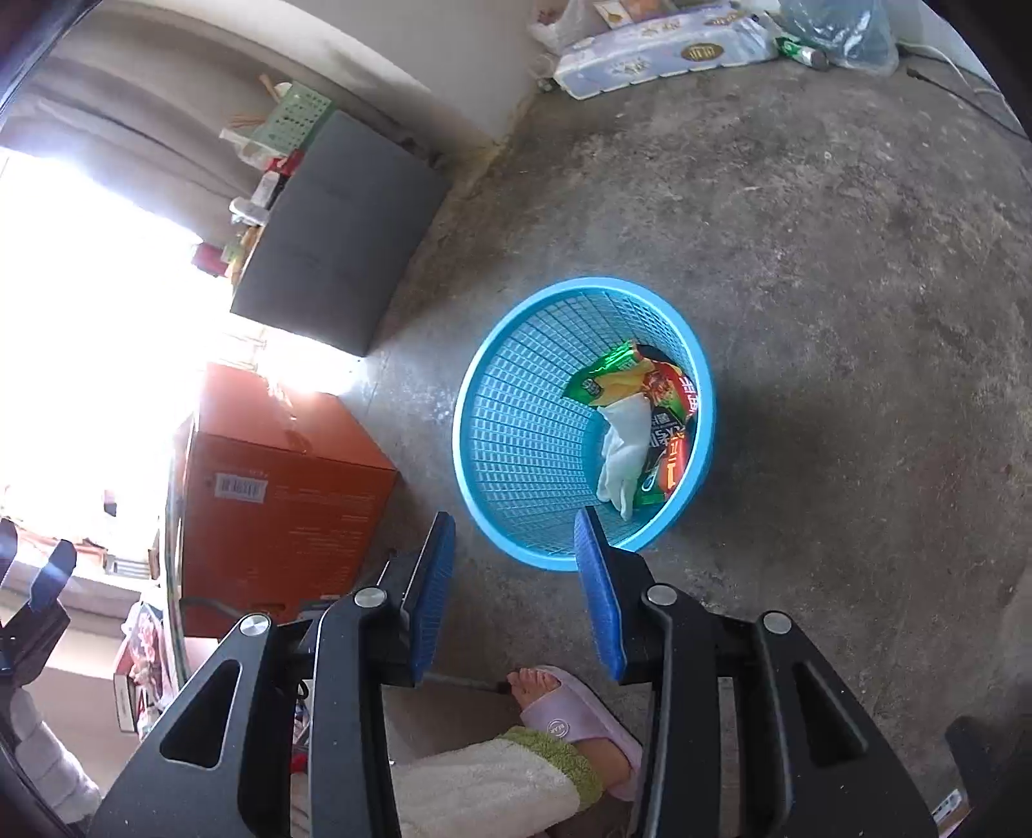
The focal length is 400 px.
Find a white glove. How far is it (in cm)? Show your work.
Pixel: (625, 446)
Edge pixels: (603, 456), (646, 457)
Span in the image = sqrt((646 - 603)^2 + (457 - 456)^2) = 43 px
Physical span ≈ 4.9 cm
Distance = focal length * physical span / span in the image = 400 * 4.9 / 43 = 45.6 cm
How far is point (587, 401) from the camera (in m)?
0.446
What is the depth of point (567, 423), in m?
0.480
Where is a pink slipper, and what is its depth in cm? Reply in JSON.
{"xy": [571, 711], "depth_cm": 41.2}
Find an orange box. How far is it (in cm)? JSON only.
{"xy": [288, 484], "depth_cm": 64.7}
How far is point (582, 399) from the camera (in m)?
0.439
